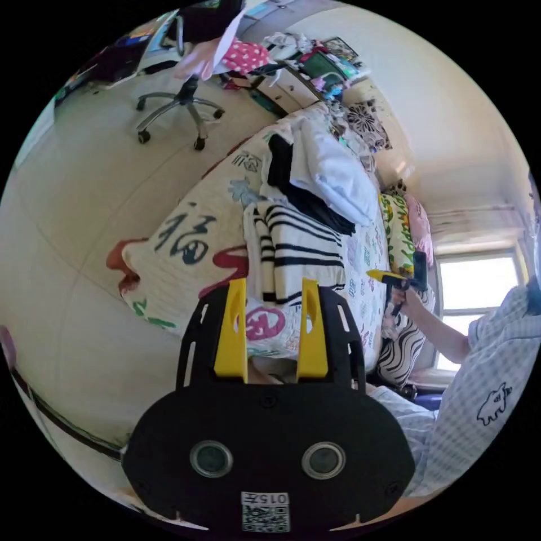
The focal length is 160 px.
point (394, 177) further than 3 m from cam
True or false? false
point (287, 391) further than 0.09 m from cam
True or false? false
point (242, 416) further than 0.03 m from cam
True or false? true
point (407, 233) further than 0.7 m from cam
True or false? true
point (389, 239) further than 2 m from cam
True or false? false
